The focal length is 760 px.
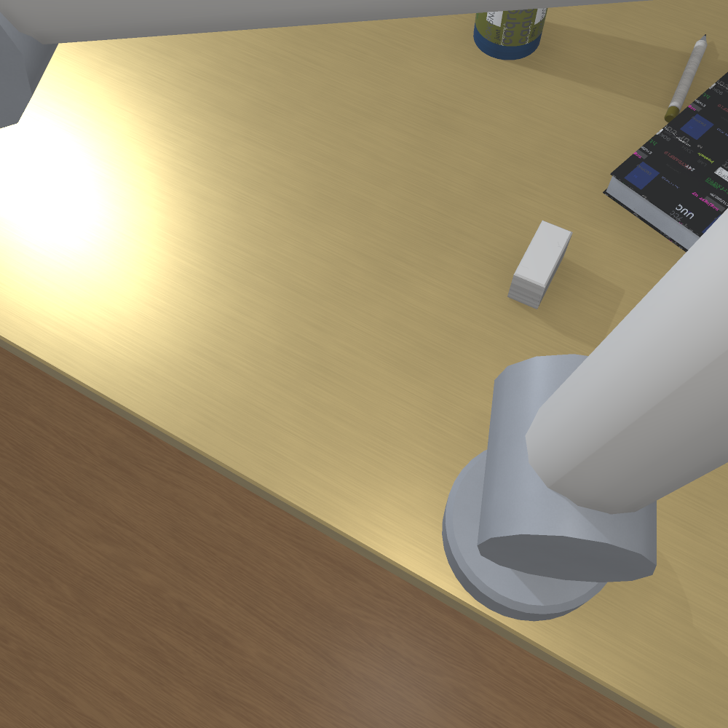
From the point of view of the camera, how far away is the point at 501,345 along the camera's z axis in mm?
544

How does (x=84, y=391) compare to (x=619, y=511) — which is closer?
(x=619, y=511)

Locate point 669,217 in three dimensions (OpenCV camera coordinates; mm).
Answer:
(229, -110, 570)

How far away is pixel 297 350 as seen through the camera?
545 millimetres

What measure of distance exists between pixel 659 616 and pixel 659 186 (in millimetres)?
315

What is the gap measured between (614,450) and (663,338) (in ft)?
0.199

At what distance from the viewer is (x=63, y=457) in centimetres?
129.3

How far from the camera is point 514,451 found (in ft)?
1.145

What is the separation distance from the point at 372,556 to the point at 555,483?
19.8 cm

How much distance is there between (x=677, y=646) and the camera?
17.77 inches

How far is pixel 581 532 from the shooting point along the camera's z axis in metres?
0.318

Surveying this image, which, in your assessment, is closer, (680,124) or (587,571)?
(587,571)

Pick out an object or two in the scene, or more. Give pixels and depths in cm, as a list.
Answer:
- pen (686,79): 64.5 cm

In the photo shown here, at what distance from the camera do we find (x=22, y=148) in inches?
25.04

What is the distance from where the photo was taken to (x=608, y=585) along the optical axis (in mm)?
468

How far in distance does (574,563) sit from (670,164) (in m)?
0.367

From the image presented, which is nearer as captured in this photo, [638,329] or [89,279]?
[638,329]

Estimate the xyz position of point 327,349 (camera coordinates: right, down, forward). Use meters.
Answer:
(-0.026, -0.011, 0.545)
